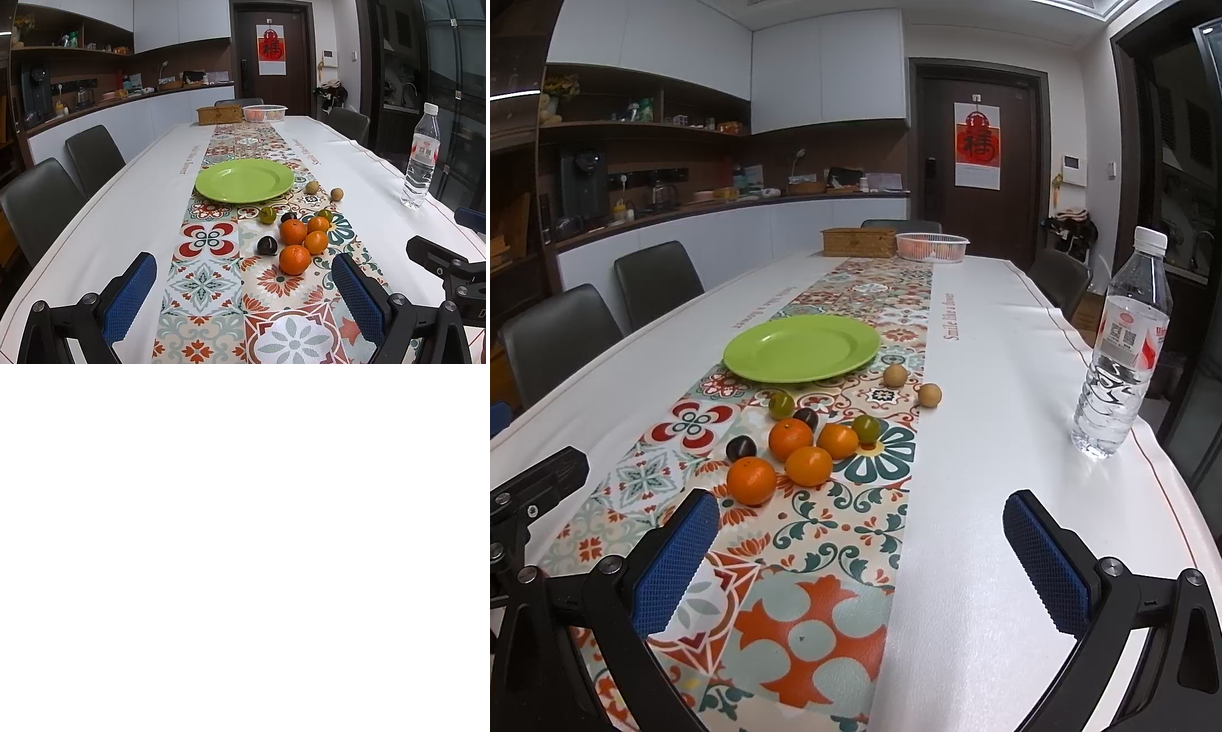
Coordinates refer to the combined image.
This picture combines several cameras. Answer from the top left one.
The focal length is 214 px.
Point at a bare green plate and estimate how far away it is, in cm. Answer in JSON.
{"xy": [245, 180], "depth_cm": 49.5}
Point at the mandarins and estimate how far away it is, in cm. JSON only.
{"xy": [294, 259], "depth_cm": 24.5}
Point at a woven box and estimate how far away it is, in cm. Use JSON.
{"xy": [220, 114], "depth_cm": 116.0}
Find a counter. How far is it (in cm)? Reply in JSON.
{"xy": [125, 100], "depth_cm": 143.9}
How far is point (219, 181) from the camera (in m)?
0.497
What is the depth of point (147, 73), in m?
2.004
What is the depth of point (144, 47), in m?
1.631
